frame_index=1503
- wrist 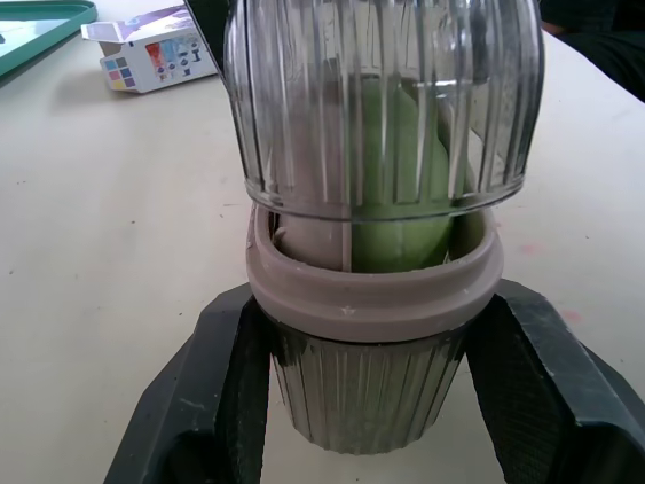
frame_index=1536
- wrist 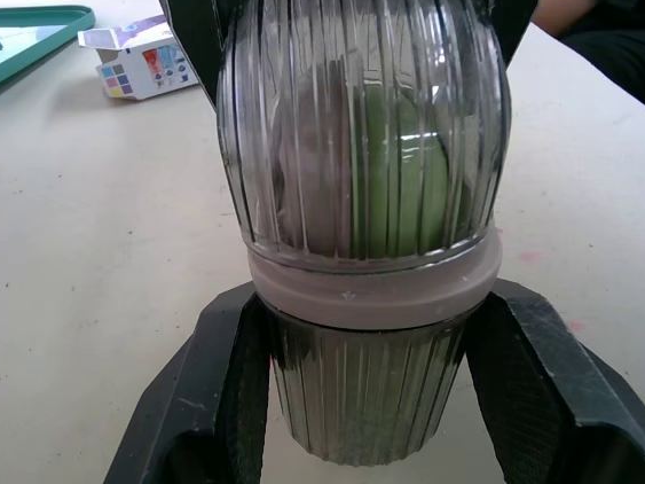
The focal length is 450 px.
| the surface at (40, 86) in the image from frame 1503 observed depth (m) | 0.330 |
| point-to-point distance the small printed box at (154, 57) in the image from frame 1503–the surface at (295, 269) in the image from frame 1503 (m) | 0.292 |
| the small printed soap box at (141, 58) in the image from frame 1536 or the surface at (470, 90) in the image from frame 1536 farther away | small printed soap box at (141, 58) in the image from frame 1536 |
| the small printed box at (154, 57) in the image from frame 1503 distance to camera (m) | 0.303 |
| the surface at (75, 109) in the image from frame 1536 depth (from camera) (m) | 0.303 |
